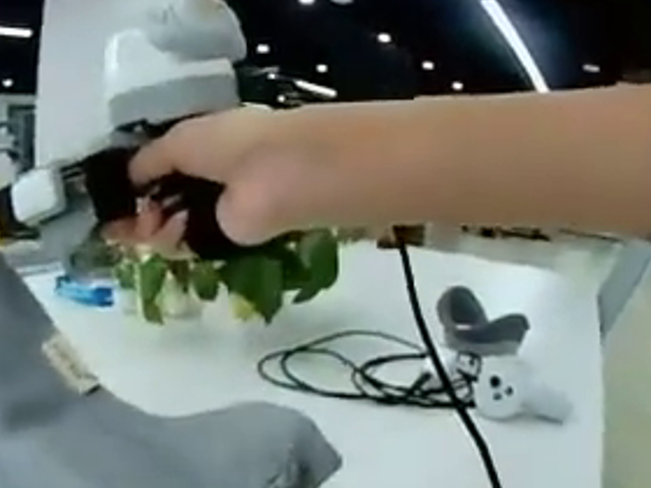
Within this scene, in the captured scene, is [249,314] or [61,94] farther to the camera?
[61,94]

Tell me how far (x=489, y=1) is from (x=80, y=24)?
11.637ft

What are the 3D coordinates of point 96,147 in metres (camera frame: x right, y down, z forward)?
(-0.111, -0.050, 0.221)

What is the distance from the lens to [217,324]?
2.719 feet

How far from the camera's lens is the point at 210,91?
0.233 metres

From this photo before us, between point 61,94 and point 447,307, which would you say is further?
point 61,94

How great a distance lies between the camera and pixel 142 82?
0.733 feet

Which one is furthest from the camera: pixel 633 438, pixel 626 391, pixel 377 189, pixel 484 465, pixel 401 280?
pixel 626 391

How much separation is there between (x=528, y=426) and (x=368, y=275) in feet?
2.576

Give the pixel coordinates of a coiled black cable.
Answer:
(361, 368)

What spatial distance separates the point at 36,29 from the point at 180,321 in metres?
4.850

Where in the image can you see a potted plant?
[233, 277]

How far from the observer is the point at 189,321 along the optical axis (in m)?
0.827

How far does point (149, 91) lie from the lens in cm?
22.4

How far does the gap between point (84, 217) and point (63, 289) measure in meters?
0.811

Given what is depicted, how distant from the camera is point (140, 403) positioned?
0.528 meters

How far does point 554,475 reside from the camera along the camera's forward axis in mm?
444

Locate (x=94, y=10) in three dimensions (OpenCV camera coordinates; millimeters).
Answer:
(-1659, -1786, 3081)

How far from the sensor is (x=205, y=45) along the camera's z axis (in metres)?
0.234
